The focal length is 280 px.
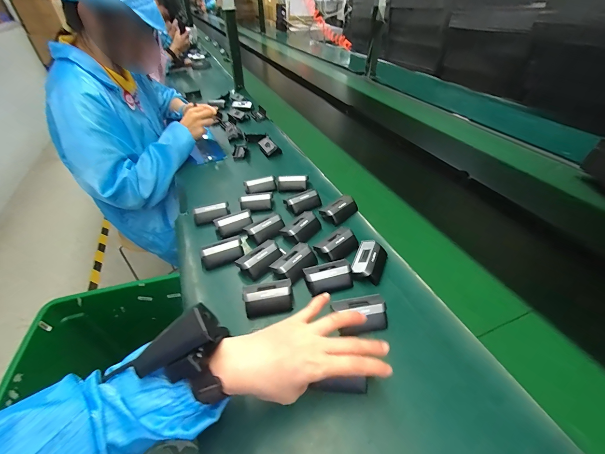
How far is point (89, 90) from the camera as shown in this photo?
0.632 meters

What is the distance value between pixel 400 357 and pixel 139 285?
0.597 metres

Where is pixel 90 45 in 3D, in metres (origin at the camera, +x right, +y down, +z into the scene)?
(-0.510, -0.435, 0.673)

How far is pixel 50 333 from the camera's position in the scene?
2.015ft

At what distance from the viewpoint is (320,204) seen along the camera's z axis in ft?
1.992

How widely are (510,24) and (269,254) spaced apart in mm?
1316

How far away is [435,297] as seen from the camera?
0.412 m

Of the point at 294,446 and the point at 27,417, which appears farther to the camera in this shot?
the point at 294,446

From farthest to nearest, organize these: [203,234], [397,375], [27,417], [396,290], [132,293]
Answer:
[132,293] > [203,234] > [396,290] > [397,375] > [27,417]

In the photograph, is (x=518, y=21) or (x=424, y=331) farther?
(x=518, y=21)

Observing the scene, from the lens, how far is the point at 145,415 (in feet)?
0.763

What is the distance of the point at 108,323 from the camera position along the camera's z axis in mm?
680

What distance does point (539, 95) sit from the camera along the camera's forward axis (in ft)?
3.471

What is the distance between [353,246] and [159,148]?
582 millimetres

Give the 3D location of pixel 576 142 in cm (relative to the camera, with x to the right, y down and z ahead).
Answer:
(88.1, -27.2, 90.0)

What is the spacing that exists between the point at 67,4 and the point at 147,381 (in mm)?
854

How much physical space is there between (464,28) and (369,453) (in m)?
1.631

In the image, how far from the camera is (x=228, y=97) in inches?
46.01

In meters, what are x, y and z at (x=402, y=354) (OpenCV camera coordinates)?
(0.129, 0.164, 0.359)

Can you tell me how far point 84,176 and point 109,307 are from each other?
314 mm

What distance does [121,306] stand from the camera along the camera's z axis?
0.683m

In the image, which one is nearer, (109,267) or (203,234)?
(203,234)

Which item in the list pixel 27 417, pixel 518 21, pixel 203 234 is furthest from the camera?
pixel 518 21
